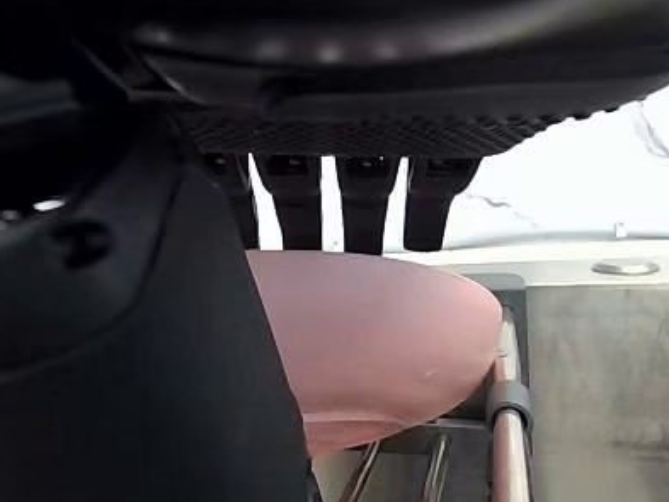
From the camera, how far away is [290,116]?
0.06 meters

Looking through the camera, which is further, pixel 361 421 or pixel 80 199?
pixel 361 421

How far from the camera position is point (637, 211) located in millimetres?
366

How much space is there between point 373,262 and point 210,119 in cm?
5.5

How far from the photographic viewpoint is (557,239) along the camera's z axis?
0.39 meters

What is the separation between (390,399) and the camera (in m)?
0.10

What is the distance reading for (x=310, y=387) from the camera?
0.10 meters

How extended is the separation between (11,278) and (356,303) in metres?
0.07

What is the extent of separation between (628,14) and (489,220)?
368mm

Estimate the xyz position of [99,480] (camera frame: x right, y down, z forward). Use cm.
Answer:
(-2.3, 2.3, 5.3)

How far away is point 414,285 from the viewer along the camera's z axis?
10.8cm

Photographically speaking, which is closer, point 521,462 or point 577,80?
point 577,80

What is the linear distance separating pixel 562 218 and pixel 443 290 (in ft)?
1.03

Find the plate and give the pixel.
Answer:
(375,337)

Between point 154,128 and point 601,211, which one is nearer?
point 154,128

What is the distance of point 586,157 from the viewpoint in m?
0.37

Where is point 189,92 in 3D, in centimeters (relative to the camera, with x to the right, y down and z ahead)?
(-1.6, -1.7, 5.5)

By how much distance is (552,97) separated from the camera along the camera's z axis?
0.195 ft
